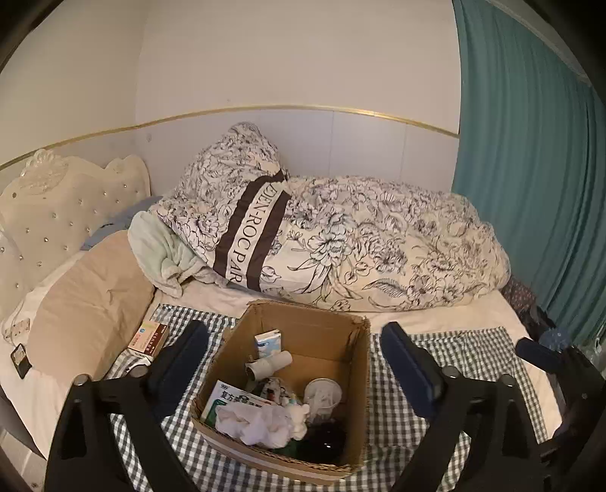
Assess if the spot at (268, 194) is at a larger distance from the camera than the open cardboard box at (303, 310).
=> yes
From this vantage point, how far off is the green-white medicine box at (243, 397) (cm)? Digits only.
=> 26.9
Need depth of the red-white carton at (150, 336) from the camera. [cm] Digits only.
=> 46.8
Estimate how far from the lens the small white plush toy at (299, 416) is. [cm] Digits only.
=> 23.1
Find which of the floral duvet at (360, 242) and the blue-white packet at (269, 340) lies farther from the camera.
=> floral duvet
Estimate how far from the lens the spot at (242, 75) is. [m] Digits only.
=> 0.982
